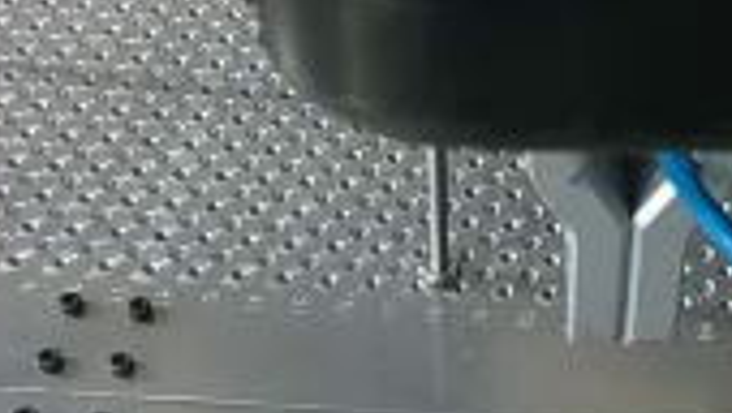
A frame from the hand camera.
the spot at (x=243, y=32) z-depth - 71.2 centimetres
distance from camera to the spot at (x=488, y=200) - 61.9 centimetres
estimated 3D distance, the spot at (x=243, y=32) to the spot at (x=27, y=96) - 11.4 centimetres
closer: the spot at (x=53, y=118) or the spot at (x=316, y=337) - the spot at (x=316, y=337)
the spot at (x=71, y=126) z-depth - 66.9 centimetres
the spot at (x=282, y=294) distance to camera - 58.8 centimetres
estimated depth of the spot at (x=27, y=96) - 68.5 centimetres
